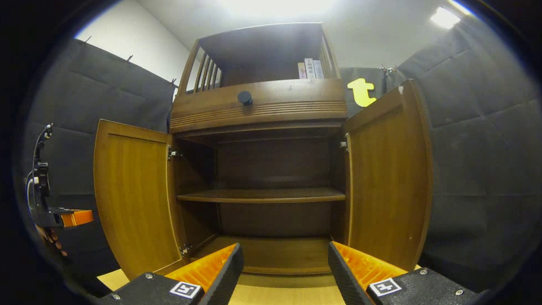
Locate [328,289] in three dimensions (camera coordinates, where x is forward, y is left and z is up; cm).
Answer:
(38.6, -17.7, -50.2)

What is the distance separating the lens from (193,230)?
56.3 cm

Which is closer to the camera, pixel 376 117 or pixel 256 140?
pixel 376 117

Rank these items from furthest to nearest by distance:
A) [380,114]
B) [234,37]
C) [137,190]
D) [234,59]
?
1. [234,59]
2. [234,37]
3. [137,190]
4. [380,114]

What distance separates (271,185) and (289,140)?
0.807 ft

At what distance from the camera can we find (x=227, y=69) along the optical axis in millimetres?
907

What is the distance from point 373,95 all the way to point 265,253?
1365 millimetres

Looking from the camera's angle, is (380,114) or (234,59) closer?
(380,114)

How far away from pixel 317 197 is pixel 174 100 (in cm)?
58.3

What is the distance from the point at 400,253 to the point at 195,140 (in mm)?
670

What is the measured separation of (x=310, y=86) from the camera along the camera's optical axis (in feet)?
1.56

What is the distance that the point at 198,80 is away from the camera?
672 mm

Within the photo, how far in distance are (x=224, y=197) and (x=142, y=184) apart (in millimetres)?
244

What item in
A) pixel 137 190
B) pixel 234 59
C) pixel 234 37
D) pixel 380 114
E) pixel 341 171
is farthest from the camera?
pixel 234 59

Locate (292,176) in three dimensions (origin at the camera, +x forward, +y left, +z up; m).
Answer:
(0.786, -0.095, -0.122)

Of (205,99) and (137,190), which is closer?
(137,190)

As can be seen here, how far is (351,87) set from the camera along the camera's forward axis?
47.35 inches

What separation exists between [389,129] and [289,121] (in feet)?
0.88

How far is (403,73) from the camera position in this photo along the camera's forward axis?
83.9 centimetres

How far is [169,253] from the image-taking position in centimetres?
40.0

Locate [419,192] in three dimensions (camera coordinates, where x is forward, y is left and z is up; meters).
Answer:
(0.168, -0.195, -0.056)

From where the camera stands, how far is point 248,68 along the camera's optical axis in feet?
2.92

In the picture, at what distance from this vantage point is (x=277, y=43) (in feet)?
2.27
